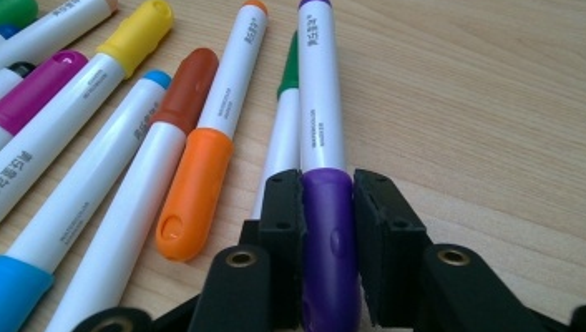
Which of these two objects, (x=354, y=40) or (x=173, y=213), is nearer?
(x=173, y=213)

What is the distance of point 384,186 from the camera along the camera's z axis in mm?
85

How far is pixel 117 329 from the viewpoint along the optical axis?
0.184ft

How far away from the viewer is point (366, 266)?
0.08 m

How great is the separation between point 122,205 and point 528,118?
0.17 metres

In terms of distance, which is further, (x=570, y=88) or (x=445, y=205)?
(x=570, y=88)

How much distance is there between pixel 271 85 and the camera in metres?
0.17

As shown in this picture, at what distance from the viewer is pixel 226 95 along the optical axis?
0.14 meters

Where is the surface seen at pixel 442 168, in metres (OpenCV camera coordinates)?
(0.059, 0.001, 0.142)

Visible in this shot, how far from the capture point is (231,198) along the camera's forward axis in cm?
13.6

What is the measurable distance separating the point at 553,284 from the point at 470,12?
147 millimetres

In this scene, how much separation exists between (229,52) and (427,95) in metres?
0.09

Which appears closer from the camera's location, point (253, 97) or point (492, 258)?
point (492, 258)

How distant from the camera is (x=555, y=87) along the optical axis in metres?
0.17

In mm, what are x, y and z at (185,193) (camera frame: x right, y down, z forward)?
(-35, 9, 119)

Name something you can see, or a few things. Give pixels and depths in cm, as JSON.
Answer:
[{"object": "white-bodied purple marker", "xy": [324, 125], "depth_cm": 10.3}]

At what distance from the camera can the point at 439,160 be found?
5.67 inches

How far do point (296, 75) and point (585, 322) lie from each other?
0.422ft
